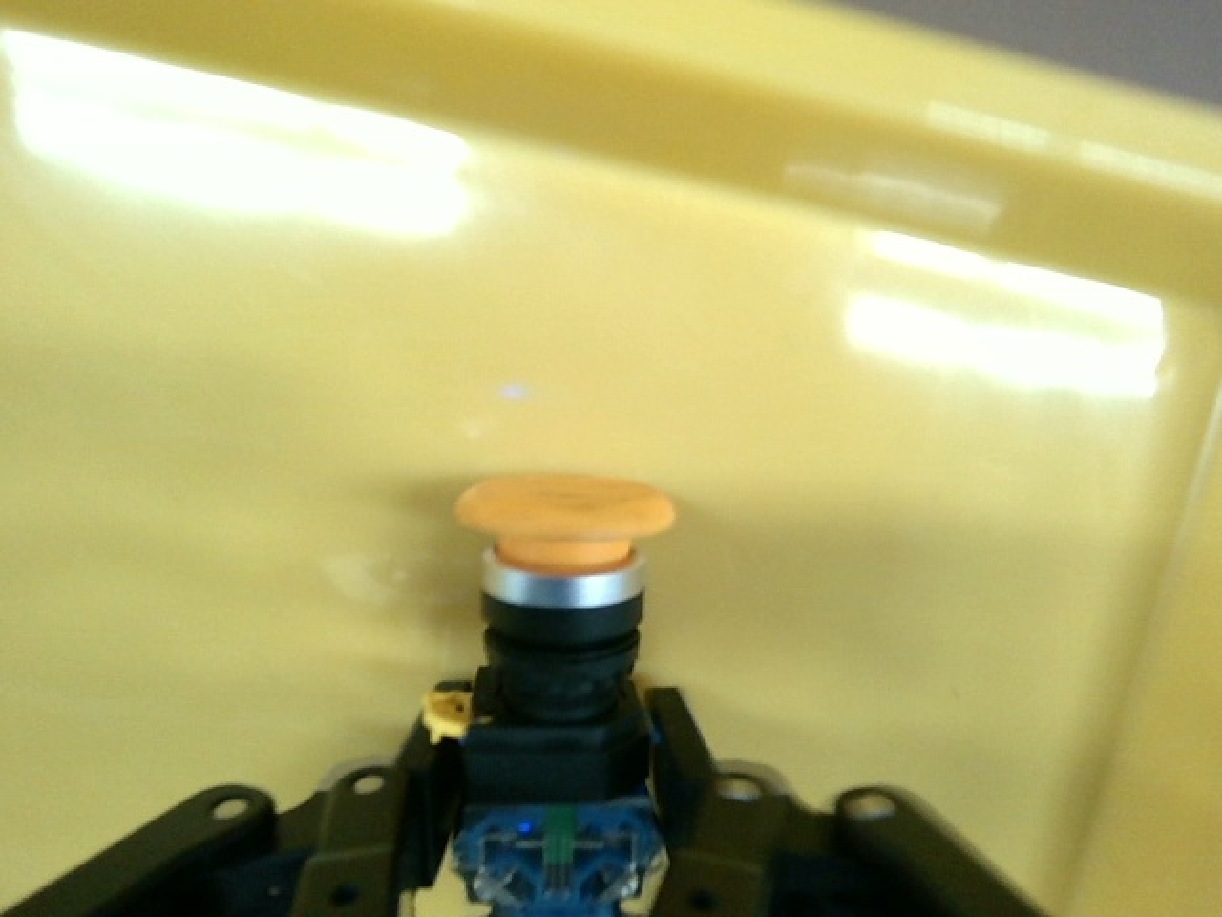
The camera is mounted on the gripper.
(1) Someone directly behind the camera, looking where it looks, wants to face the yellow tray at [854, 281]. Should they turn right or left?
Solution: right
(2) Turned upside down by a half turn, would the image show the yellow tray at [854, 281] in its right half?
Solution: no
